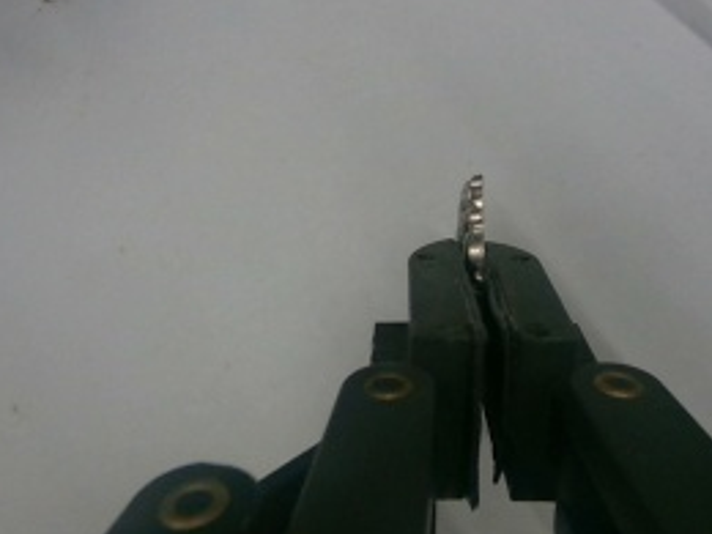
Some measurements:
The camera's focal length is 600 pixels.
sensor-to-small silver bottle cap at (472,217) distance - 10.5 centimeters
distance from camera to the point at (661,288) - 12.4 centimeters
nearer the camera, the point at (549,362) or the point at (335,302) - the point at (549,362)
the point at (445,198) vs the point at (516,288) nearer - the point at (516,288)
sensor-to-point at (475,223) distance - 10.3 centimeters
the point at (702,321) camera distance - 11.9 centimeters
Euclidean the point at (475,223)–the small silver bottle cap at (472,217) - 0.2 centimeters
